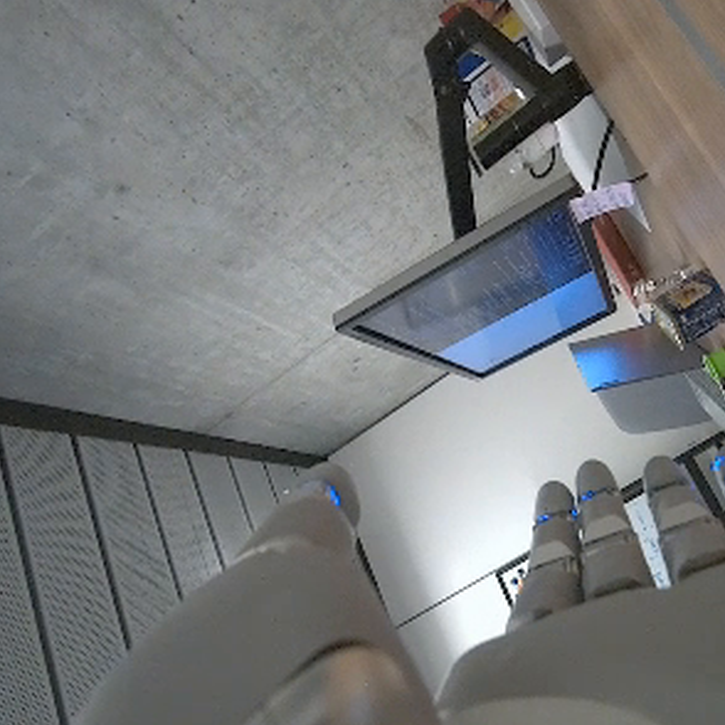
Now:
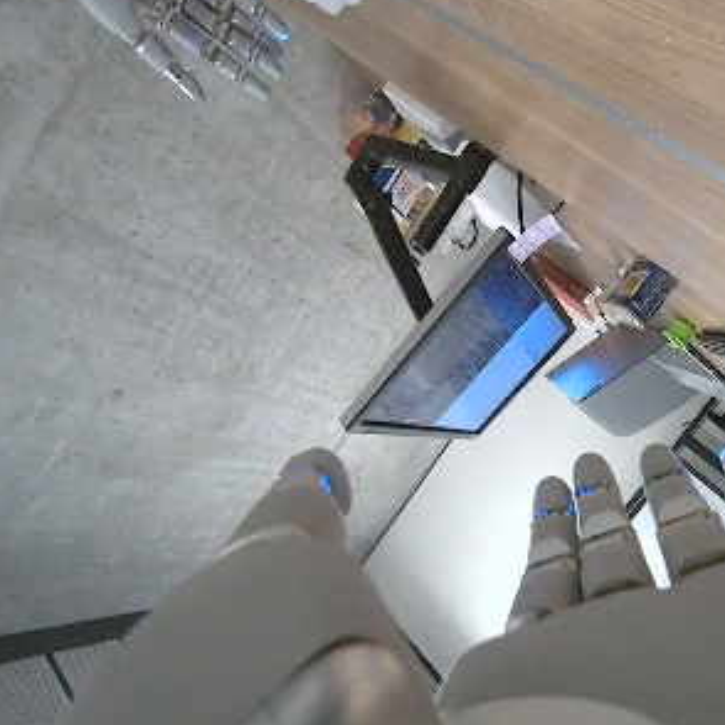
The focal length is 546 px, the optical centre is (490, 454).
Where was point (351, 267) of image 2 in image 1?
[410, 148]
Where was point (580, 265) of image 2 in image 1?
[644, 246]
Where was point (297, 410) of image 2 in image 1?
[311, 277]
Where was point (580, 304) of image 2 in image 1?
[630, 286]
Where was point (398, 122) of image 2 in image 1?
[504, 7]
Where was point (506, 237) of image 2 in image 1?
[574, 188]
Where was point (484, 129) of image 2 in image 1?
[588, 54]
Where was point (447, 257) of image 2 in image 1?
[513, 179]
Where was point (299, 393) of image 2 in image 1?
[318, 260]
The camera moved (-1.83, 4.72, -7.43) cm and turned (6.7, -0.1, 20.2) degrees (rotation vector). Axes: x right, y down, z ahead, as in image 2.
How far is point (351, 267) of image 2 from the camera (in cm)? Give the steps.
Same point in image 1: (410, 148)
Lens distortion: small, but non-square pixels can throw off triangulation
Depth by eye ≈ 160.5 cm
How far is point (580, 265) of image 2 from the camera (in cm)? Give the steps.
Same point in image 1: (644, 246)
Lens distortion: small, but non-square pixels can throw off triangulation
Depth by eye ≈ 120.0 cm
